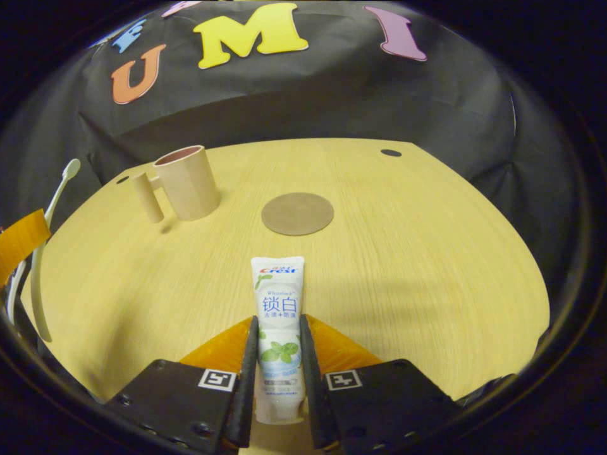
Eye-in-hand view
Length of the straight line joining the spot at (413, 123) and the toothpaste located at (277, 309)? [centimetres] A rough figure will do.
69cm
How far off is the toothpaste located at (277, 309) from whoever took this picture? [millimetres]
137mm
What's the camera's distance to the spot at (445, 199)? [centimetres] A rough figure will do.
30cm
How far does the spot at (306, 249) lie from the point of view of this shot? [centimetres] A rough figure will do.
22cm
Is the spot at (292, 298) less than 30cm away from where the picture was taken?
Yes
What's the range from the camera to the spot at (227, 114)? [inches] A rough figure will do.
20in
